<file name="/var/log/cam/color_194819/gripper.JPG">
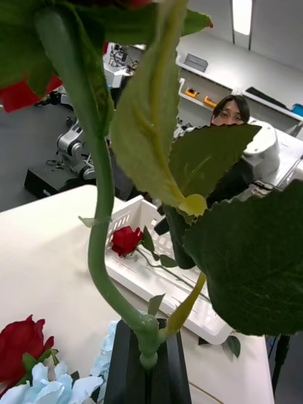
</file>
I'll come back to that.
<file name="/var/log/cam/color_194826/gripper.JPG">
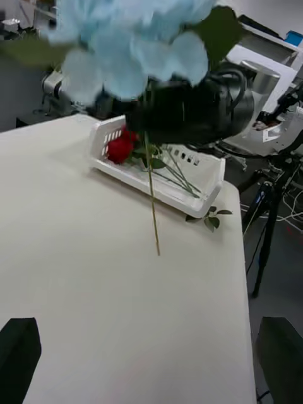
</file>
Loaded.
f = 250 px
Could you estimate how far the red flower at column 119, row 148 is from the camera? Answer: Around 29 inches
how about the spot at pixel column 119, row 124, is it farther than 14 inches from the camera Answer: Yes
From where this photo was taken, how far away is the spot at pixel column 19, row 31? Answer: Around 66 inches
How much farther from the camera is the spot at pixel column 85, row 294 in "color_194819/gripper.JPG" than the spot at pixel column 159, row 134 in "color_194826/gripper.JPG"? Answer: 8 inches
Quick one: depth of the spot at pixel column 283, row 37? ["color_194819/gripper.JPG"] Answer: Around 158 inches
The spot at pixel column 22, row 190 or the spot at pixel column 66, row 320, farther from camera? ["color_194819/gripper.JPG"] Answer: The spot at pixel column 22, row 190
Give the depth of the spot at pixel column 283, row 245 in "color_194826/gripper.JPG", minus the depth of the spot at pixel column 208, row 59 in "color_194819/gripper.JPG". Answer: -95 inches
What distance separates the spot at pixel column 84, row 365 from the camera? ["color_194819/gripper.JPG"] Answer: Around 15 inches
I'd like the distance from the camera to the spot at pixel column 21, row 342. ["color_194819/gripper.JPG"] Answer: Around 12 inches
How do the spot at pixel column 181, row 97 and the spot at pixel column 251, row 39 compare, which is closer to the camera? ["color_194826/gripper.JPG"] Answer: The spot at pixel column 181, row 97
